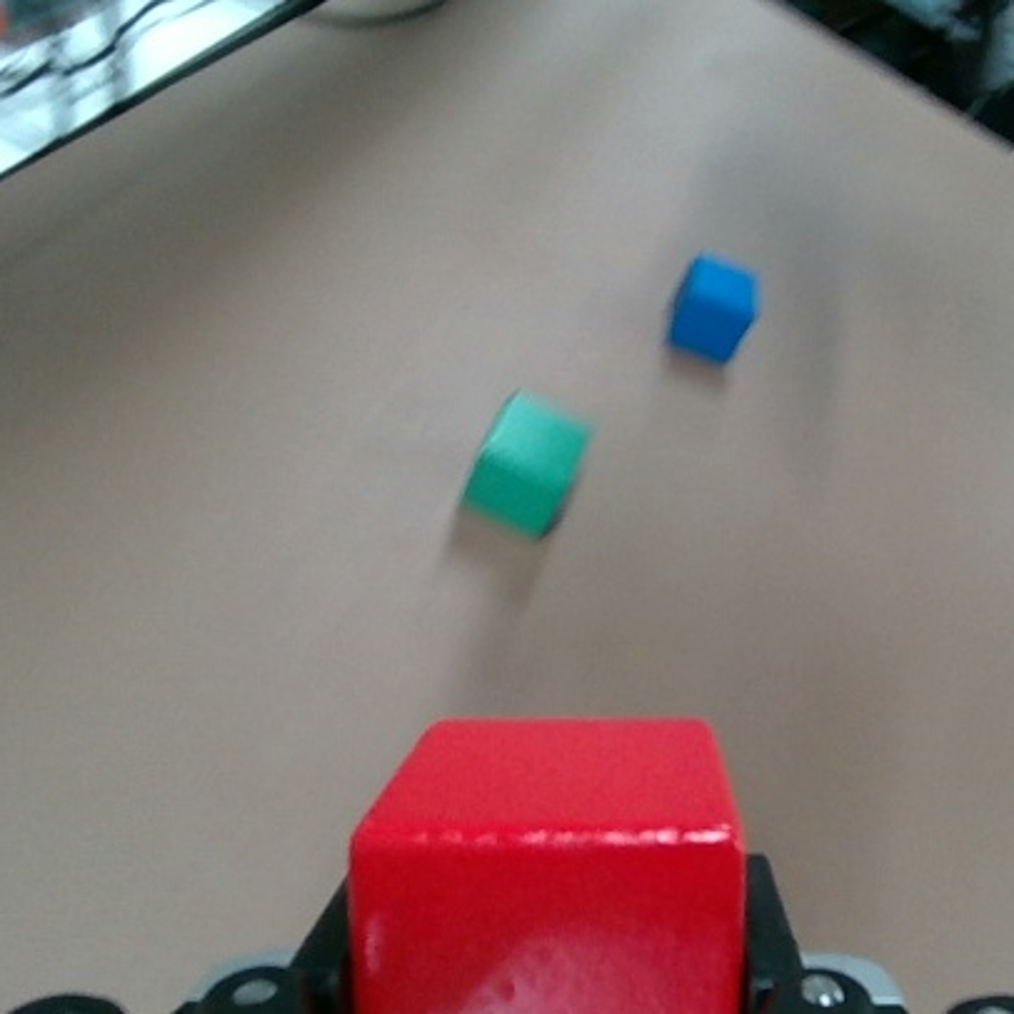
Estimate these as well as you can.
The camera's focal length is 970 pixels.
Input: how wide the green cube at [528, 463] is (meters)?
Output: 0.050 metres
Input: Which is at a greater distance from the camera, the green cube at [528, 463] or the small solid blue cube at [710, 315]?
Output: the small solid blue cube
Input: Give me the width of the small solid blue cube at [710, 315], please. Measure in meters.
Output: 0.055 metres
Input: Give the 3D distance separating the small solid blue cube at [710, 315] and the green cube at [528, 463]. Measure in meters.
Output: 0.238 metres
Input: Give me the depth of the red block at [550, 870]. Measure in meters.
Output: 0.125 metres
